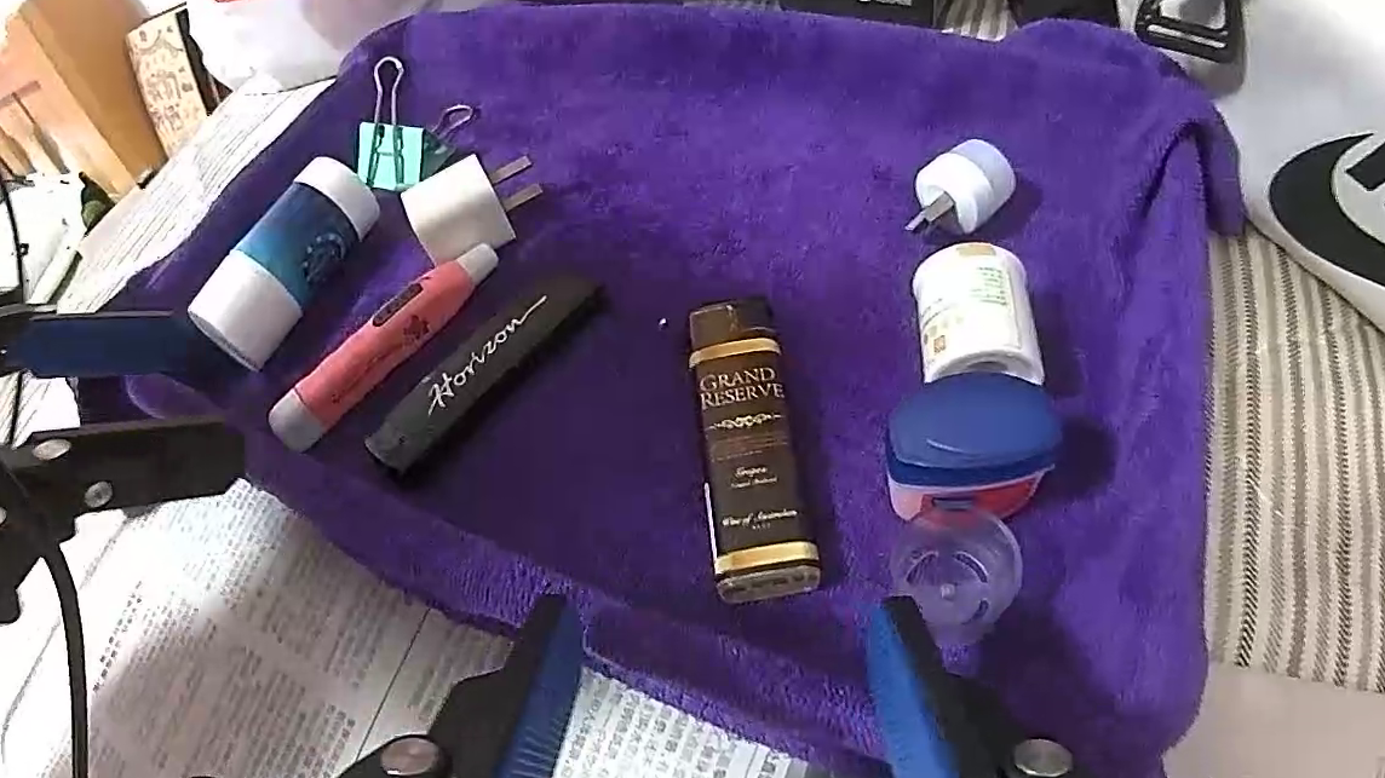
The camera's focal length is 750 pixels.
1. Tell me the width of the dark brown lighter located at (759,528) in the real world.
approximately 2.0 centimetres
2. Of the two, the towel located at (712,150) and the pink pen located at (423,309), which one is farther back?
the towel
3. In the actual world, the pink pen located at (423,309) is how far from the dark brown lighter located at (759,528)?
approximately 12.5 centimetres
